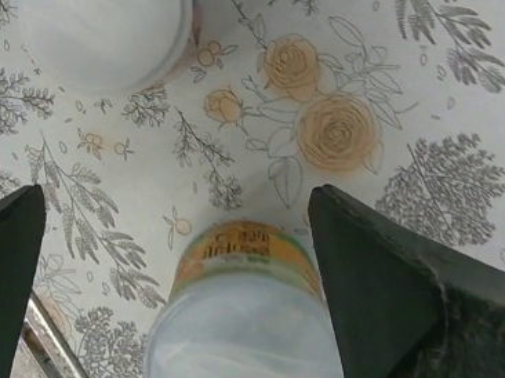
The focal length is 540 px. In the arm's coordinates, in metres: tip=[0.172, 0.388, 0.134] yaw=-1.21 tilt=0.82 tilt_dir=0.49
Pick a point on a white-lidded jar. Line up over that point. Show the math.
White-lidded jar: pixel (109, 18)
Where the gripper would land: (212, 148)
Offset right in the picture ≈ -0.034 m
Offset up in the picture ≈ 0.055 m
Picture right, in the arm's axes = (cos(yaw), sin(yaw)) = (cos(-1.21), sin(-1.21)) = (0.353, -0.936)
Picture up, in the arm's axes = (-sin(yaw), cos(yaw)) = (0.936, 0.353)
Move = offset right * picture right + offset up * picture up = -0.034 * (0.353, -0.936) + 0.055 * (0.936, 0.353) = (0.039, 0.051) m
New position = tip + move = (0.172, 0.388) + (0.039, 0.051) = (0.211, 0.439) m
Length of the move = sqrt(0.039^2 + 0.051^2) = 0.064 m
Already lined up (within 0.02 m)? 0.064 >= 0.02, so no
